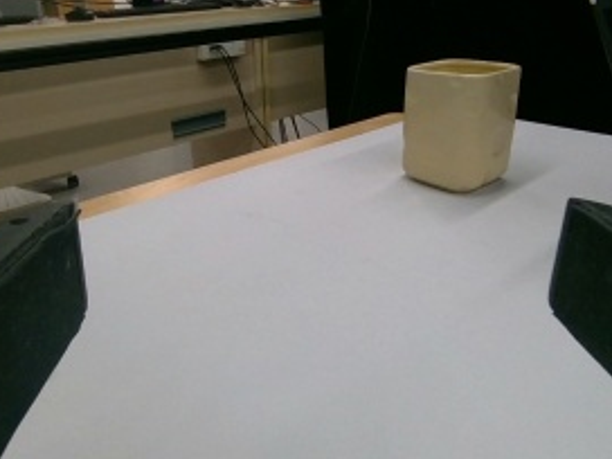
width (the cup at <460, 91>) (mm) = 99
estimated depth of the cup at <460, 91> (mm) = 416
